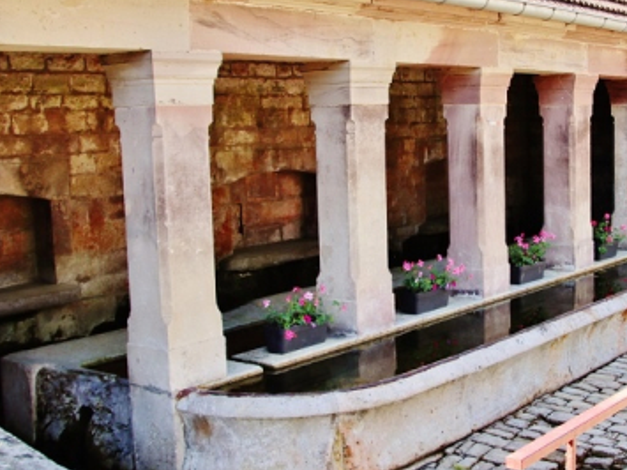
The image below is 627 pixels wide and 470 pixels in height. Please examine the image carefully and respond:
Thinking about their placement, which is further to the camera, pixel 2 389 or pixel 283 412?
pixel 2 389

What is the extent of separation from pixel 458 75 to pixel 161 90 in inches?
137

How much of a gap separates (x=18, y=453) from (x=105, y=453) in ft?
6.81

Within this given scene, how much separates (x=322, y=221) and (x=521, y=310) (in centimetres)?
207

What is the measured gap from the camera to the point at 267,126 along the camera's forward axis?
1008 cm

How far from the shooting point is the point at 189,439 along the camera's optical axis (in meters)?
6.16

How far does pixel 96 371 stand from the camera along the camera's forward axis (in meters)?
6.91

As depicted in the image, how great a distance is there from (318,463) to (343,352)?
136 centimetres

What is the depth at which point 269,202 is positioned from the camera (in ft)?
33.9

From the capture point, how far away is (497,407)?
23.3ft

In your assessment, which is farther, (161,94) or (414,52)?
(414,52)

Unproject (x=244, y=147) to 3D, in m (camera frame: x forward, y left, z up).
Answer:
(9.89, 0.68, 0.87)

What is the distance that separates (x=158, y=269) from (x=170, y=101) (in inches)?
41.3

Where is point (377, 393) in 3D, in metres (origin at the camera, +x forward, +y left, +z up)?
(6.06, -0.40, -0.98)

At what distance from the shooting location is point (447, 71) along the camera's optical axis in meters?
8.81

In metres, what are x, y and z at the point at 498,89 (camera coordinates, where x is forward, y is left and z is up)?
(8.83, -1.70, 1.34)

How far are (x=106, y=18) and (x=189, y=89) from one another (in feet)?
2.29

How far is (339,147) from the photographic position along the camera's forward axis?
24.4ft

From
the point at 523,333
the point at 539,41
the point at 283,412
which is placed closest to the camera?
the point at 283,412

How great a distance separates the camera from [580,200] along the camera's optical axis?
1001cm

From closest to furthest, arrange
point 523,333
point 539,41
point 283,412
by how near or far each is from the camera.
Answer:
point 283,412
point 523,333
point 539,41

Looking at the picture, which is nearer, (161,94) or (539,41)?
(161,94)

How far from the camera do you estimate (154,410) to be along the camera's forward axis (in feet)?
20.8
